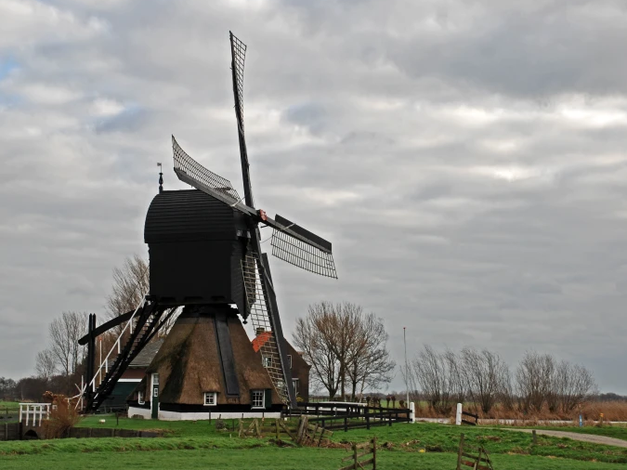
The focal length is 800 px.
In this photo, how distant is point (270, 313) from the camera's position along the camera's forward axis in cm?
3797

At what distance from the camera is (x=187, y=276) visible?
121 ft

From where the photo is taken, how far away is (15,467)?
67.6ft

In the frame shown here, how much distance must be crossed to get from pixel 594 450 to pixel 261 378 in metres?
15.4

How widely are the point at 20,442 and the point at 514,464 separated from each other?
51.3 feet

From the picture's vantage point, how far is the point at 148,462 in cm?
2244

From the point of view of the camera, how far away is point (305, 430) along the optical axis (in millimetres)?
28943

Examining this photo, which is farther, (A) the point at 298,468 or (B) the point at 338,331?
(B) the point at 338,331

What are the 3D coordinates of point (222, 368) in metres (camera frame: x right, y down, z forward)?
(-4.12, 6.04, 36.45)

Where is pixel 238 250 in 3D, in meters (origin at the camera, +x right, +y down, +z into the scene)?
(-3.47, 0.71, 37.11)

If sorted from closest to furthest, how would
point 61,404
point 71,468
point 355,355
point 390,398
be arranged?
point 71,468
point 61,404
point 390,398
point 355,355

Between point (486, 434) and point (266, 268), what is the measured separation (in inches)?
510

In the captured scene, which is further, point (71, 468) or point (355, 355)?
point (355, 355)

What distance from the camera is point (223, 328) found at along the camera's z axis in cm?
3720

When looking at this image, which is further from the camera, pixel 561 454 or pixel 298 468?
pixel 561 454

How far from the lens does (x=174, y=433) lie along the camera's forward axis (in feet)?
101

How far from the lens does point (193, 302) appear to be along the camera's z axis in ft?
122

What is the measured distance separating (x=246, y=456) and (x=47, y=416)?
14991 millimetres

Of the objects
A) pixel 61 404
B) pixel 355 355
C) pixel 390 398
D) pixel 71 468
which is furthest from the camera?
pixel 355 355

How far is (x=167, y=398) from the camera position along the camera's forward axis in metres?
36.1

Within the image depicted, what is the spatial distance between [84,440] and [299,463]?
27.6 ft

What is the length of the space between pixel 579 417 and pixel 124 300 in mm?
37919

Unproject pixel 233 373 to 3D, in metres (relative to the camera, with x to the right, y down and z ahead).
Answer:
(-3.63, 6.31, 36.54)
